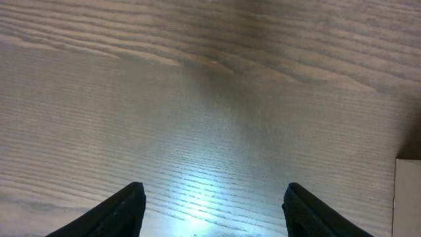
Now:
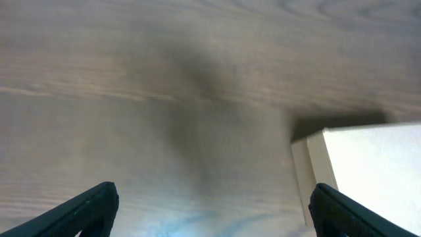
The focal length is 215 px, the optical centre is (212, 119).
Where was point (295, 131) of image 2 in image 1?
[410, 136]
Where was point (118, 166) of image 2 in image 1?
[143, 159]
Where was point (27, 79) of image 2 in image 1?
[19, 21]
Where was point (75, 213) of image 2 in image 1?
on the gripper
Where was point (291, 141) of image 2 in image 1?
[400, 155]
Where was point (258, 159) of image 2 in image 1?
[338, 173]
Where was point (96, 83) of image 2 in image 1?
[110, 34]
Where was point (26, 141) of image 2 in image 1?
[30, 112]
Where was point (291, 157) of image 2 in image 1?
[391, 177]
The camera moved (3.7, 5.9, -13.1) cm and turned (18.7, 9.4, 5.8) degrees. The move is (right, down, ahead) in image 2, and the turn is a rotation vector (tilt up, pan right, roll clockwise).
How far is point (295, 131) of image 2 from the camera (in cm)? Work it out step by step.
Match in image 1: (410, 136)
Lens distortion: small
Without the rotation = (410, 136) rotated by (-18.7, -9.4, -5.8) degrees = (366, 186)
Disparity in x = 366 − 295 = 71 px
Pixels from centre = 366 − 212 = 154 px
Depth = (focal length × move right − pixels from centre × move ahead) / disparity = (215 × 3.7 − 154 × (-13.1)) / 71 = (795.5 − (-2017.4)) / 71 = 2812.9 / 71 = 39.6 cm
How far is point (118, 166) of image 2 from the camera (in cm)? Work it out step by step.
Match in image 1: (143, 159)
Lens distortion: small
Without the rotation = (143, 159) rotated by (-18.7, -9.4, -5.8) degrees = (98, 257)
Disparity in y = 257 − 166 = 91 px
Pixels from centre = 257 − 119 = 138 px
Depth = (focal length × move down − pixels from centre × move ahead) / disparity = (215 × 5.9 − 138 × (-13.1)) / 91 = (1268.5 − (-1807.8)) / 91 = 3076.3 / 91 = 33.8 cm
